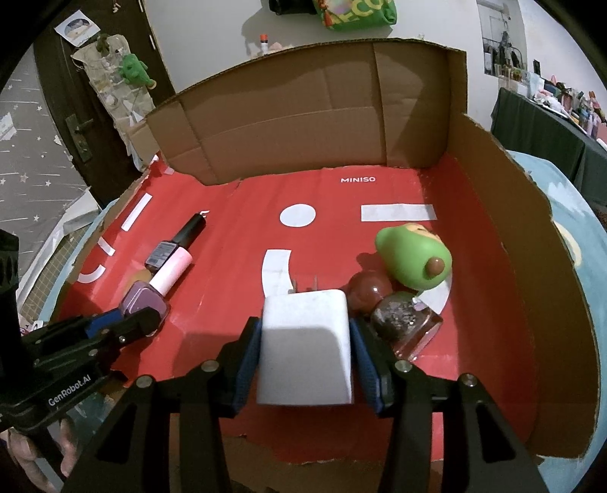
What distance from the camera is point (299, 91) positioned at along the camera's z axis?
178mm

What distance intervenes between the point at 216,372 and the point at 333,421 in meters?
0.068

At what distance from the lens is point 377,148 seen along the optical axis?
209 mm

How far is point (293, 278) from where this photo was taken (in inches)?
6.32

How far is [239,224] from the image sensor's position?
214mm

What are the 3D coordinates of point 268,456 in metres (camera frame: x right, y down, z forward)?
(-0.017, 0.091, 0.080)

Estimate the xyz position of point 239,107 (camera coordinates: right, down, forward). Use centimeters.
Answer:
(-6.7, -16.3, 19.7)

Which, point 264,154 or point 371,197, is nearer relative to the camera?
point 371,197

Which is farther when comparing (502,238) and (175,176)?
(175,176)

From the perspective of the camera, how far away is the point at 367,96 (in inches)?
6.65

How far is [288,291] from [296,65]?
7.85 inches

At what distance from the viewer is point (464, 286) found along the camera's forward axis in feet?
0.405

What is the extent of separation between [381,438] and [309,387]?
49 mm

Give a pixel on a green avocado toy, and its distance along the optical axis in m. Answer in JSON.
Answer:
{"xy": [413, 261], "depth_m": 0.108}

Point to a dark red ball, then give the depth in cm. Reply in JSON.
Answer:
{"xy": [368, 292], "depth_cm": 11.7}

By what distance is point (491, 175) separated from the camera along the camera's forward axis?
0.110m

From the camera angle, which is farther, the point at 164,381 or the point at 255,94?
the point at 255,94

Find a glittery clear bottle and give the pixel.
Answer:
(406, 322)

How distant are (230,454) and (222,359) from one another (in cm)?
5.0

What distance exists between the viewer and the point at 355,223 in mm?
185

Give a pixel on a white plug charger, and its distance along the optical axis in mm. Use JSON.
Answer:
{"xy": [305, 348], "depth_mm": 98}
